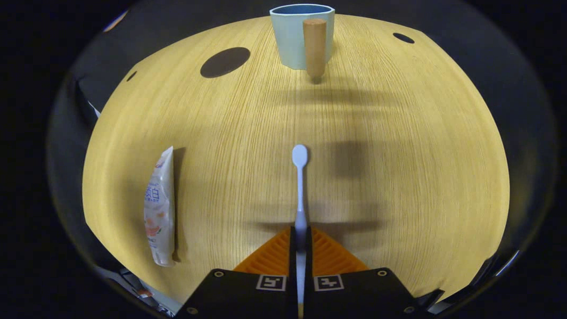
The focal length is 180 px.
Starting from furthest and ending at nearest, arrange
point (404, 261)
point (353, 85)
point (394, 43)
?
1. point (394, 43)
2. point (353, 85)
3. point (404, 261)

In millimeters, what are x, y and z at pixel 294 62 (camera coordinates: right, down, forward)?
(11, -141, 185)

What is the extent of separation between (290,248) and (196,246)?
0.391ft

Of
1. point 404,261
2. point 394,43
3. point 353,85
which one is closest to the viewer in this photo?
point 404,261

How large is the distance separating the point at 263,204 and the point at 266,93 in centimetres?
14.1

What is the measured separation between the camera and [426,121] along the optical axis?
0.147 m

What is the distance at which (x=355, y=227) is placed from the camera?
132mm

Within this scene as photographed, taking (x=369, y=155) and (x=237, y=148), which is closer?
(x=369, y=155)

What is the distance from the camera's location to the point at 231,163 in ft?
0.556

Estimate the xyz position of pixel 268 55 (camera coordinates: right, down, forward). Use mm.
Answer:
(-27, -182, 218)

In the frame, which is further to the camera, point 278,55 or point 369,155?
point 278,55

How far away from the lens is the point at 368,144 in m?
0.153

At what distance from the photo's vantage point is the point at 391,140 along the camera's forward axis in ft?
0.490

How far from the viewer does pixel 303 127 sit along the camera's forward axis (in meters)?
0.169

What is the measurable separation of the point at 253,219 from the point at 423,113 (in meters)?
0.239

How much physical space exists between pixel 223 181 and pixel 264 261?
10.2cm

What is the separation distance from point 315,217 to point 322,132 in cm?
9.1

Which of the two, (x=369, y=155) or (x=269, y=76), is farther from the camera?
(x=269, y=76)

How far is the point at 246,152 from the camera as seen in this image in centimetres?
17.0

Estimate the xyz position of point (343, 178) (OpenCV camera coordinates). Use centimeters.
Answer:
(5.4, 1.9, 14.7)

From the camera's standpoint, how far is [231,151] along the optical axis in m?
0.173

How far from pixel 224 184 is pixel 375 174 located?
0.147 meters

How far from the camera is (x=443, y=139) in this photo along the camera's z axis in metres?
0.137
